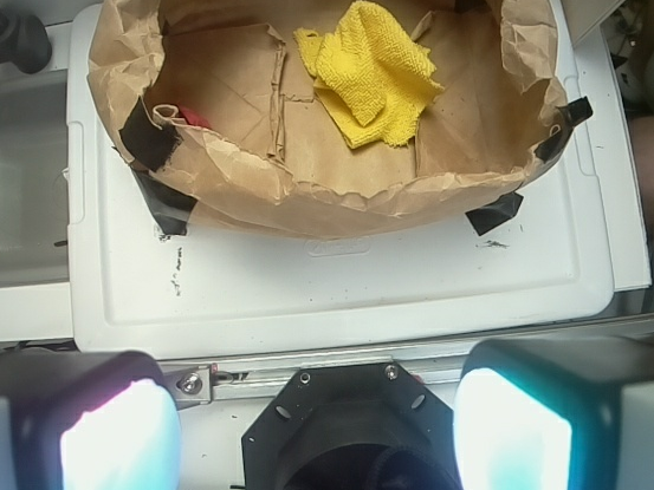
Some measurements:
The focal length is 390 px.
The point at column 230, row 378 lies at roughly 275 mm from the camera.
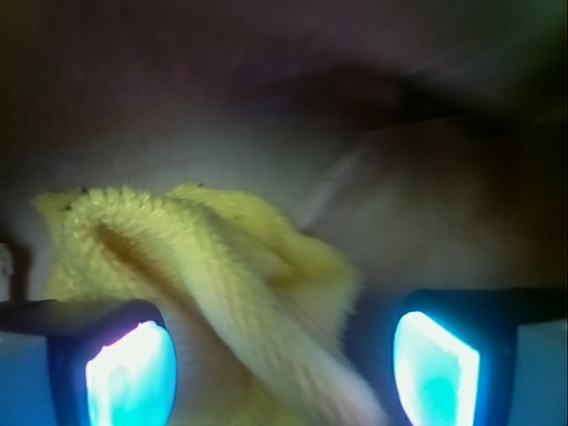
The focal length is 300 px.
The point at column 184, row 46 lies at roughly 81 mm from the camera.
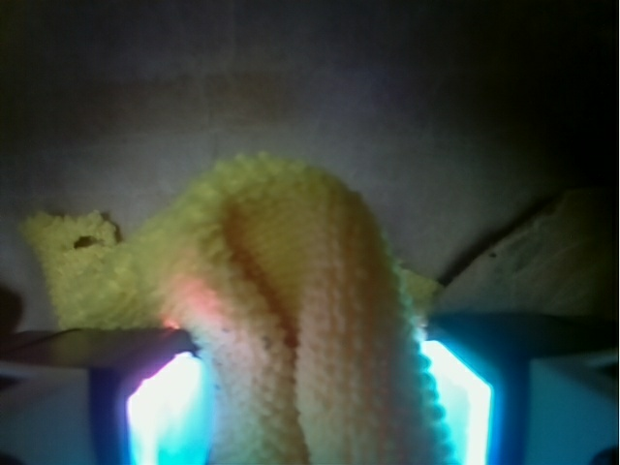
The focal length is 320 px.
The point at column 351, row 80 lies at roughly 57 mm from the camera.
